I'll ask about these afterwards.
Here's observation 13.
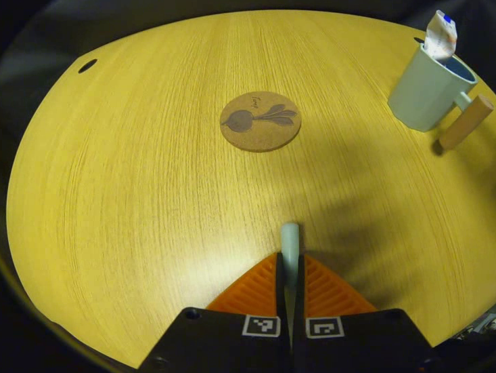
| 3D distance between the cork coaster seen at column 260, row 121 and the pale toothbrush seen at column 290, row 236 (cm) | 12.3 |
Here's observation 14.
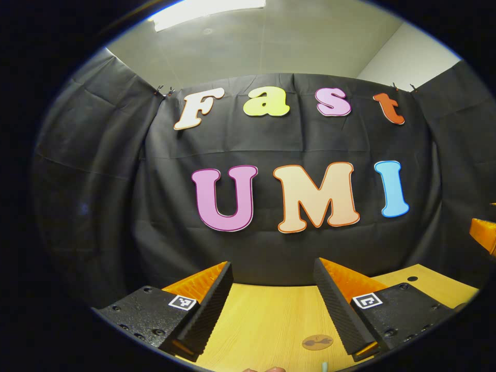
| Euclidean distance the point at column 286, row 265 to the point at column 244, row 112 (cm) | 84.5 |
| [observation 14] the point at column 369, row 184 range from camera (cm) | 59.8 |
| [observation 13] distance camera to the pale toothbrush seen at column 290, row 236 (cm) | 14.7 |
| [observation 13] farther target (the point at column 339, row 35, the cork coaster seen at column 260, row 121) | point at column 339, row 35 |
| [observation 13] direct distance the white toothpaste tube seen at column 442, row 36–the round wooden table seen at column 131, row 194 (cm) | 36.2 |
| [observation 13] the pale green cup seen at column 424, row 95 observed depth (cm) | 14.7 |
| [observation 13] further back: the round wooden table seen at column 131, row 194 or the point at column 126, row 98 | point at column 126, row 98 |
